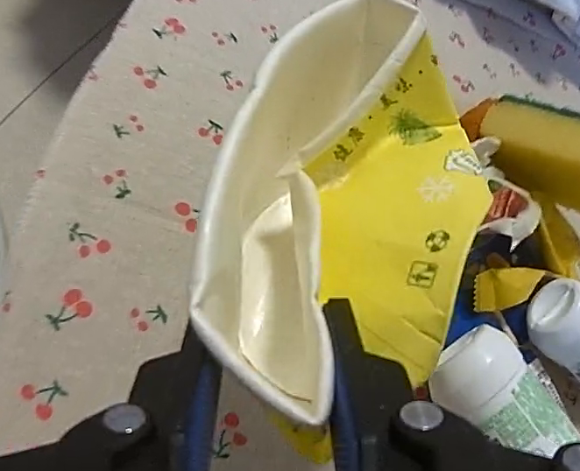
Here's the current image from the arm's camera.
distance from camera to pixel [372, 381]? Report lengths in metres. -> Around 0.088 m
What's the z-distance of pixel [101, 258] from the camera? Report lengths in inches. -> Around 8.0 in
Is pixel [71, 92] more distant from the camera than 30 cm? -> Yep
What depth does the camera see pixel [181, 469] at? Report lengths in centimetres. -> Around 7.2 cm
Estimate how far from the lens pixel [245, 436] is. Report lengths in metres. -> Around 0.196 m
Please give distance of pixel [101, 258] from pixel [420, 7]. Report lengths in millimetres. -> Around 290 mm
